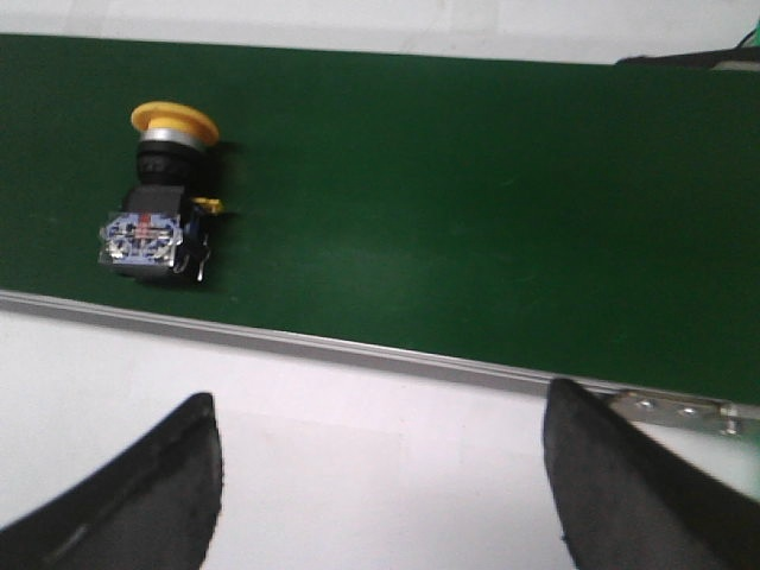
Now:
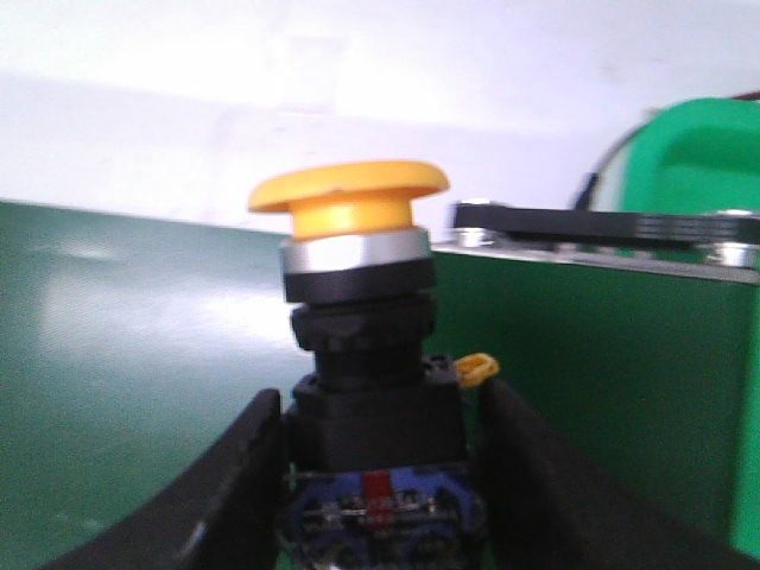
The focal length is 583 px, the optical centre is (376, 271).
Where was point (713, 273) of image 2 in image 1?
out of view
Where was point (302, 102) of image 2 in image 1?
[491, 23]
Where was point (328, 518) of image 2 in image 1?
on the gripper
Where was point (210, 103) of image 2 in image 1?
[418, 27]
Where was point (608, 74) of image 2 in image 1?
out of view
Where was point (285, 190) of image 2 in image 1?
moved
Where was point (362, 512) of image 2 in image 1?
moved
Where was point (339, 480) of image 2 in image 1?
on the gripper
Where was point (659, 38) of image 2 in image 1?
out of view
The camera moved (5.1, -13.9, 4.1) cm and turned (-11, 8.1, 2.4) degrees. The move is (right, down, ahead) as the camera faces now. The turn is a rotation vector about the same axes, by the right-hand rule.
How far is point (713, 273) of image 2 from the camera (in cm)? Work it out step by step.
In image 1: out of view, so can't triangulate
Depth by eye ≈ 21.5 cm
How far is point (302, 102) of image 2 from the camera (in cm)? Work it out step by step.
In image 1: (491, 23)
Lens distortion: small
Corrected for the turn = (491, 23) rotated by (11, -8.1, -2.4) degrees = (401, -120)
Shift in y = -120 - 102 = -222 px
Pixels from centre = -120 - 271 = -391 px
Depth = (focal length × move down - pixels from centre × move ahead) / shift = (583 × (-13.9) - (-391) × 4.1) / (-222) = (-8103.7 - (-1603.1)) / (-222) = -6500.6 / (-222) = 29.3 cm
